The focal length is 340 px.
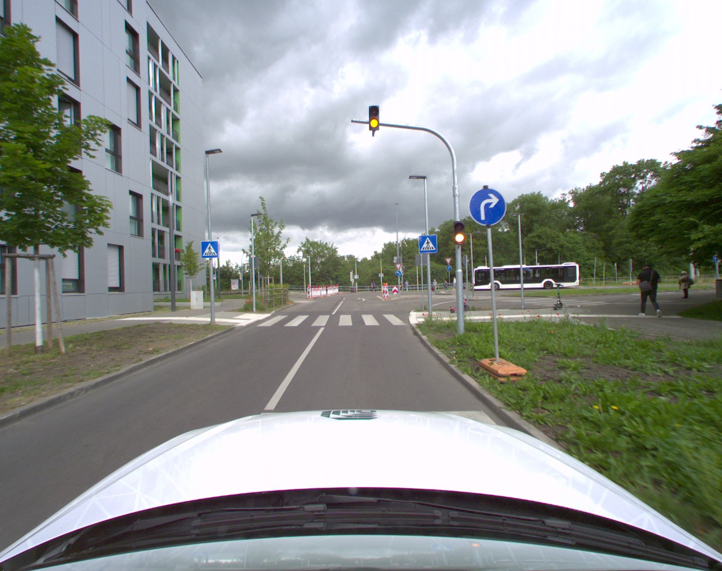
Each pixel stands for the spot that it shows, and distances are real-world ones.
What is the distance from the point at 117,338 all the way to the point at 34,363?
8.34ft

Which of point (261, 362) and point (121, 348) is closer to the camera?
point (261, 362)

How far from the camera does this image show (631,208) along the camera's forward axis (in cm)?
1380

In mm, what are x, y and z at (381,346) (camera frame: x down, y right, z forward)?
(1436, 474, 8192)

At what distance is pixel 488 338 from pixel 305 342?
449cm

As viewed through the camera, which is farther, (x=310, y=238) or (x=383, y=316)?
(x=310, y=238)

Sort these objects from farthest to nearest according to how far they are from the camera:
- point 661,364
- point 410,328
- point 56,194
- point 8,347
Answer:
1. point 410,328
2. point 8,347
3. point 56,194
4. point 661,364

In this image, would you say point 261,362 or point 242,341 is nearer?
point 261,362

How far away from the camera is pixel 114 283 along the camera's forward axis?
15.3m

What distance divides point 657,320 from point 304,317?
478 inches

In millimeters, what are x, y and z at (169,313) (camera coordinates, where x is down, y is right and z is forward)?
(1324, -9117, 15614)

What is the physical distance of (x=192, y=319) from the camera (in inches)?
507

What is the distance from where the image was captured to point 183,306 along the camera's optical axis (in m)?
21.0

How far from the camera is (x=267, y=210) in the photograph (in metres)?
22.4

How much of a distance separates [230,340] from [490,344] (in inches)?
263

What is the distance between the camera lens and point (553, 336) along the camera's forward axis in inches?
273

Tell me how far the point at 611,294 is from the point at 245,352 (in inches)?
1211

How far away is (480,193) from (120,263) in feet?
55.0

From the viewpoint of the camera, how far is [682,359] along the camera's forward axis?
5.38 meters

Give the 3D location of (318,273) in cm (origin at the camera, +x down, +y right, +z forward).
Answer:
(-231, -857, 6635)

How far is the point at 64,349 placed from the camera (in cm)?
677

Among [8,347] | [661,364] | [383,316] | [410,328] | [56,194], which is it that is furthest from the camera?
[383,316]

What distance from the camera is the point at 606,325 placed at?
29.5 ft
